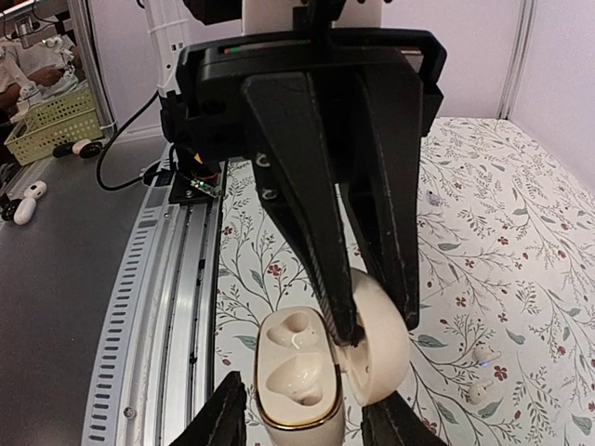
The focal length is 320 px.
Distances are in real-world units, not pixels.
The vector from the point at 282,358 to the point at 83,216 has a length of 50.5 cm.
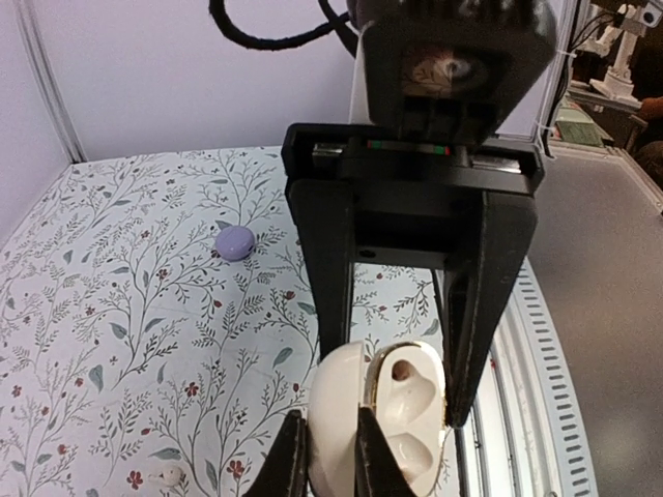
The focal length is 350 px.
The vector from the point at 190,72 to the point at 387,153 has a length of 59.2 cm.
